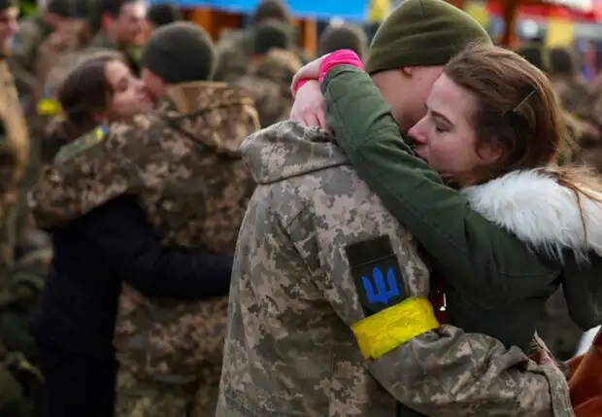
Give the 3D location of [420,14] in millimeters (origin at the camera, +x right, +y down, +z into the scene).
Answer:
(248, -402, 1987)

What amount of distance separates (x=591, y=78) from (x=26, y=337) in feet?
43.6

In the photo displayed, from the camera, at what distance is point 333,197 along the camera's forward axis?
169cm

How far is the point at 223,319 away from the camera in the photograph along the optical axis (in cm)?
329

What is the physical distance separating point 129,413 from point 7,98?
3032mm

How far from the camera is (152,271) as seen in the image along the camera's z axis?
3127 millimetres

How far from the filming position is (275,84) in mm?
6980

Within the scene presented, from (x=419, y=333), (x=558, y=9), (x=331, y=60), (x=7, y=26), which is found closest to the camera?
(x=419, y=333)

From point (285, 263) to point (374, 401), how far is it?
30 centimetres

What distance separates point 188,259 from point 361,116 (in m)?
1.58

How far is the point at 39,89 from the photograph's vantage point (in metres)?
7.62

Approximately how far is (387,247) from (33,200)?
1.96 metres

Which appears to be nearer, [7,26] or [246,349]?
[246,349]

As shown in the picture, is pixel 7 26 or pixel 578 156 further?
pixel 7 26

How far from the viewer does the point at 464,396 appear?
64.1 inches

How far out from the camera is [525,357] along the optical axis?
1.72m

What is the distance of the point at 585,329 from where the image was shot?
5.83 ft

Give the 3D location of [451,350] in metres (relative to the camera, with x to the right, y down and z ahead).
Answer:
(0.26, 0.24, 1.64)

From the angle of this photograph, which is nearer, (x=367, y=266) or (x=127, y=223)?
(x=367, y=266)

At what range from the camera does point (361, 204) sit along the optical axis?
168 cm

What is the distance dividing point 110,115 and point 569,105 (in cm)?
613

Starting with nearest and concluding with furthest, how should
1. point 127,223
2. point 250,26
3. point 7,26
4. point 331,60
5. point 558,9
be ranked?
1. point 331,60
2. point 127,223
3. point 7,26
4. point 250,26
5. point 558,9

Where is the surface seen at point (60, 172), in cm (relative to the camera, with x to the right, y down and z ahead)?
(-80, -12, 321)
